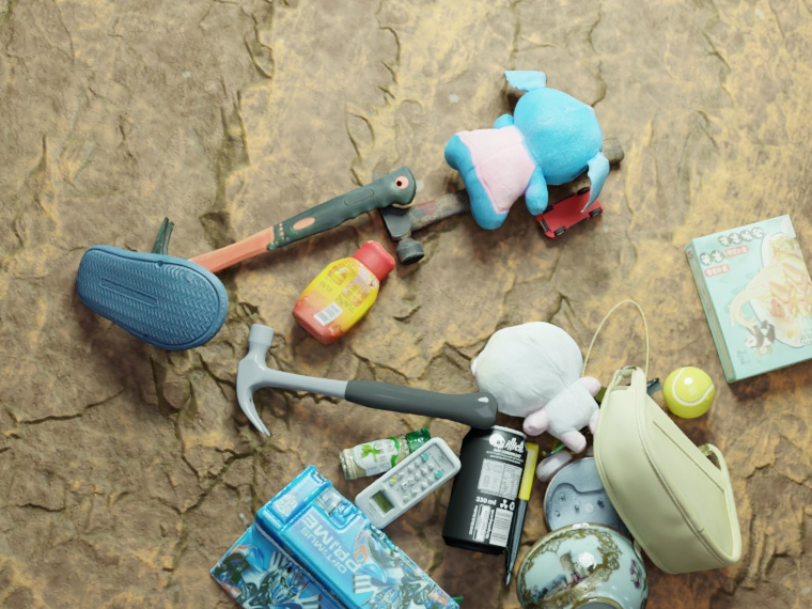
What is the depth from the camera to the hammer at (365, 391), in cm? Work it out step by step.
Edge pixels: (248, 350), (495, 424)
Actual size across the line of sight ≈ 30.2 cm
Apparent size = √((495 - 248)² + (424 - 350)²) = 258 px
Focal length ≈ 980 px
Depth = focal length · actual size / apparent size = 980 · 30.2 / 258 = 114.7 cm
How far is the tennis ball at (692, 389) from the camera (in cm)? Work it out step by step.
Edge pixels: (662, 392), (715, 392)
Actual size across the line of sight ≈ 6.7 cm
Apparent size = 715 - 662 = 53 px
Depth = focal length · actual size / apparent size = 980 · 6.7 / 53 = 123.9 cm
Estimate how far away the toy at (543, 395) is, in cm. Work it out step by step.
Edge pixels: (490, 337), (595, 425)
Actual size across the line of sight ≈ 16.6 cm
Apparent size = √((595 - 490)² + (425 - 337)²) = 137 px
Depth = focal length · actual size / apparent size = 980 · 16.6 / 137 = 118.7 cm
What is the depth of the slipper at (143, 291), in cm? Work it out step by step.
Edge pixels: (76, 279), (226, 317)
Actual size across the line of sight ≈ 17.4 cm
Apparent size = √((226 - 76)² + (317 - 279)²) = 155 px
Depth = focal length · actual size / apparent size = 980 · 17.4 / 155 = 110.0 cm
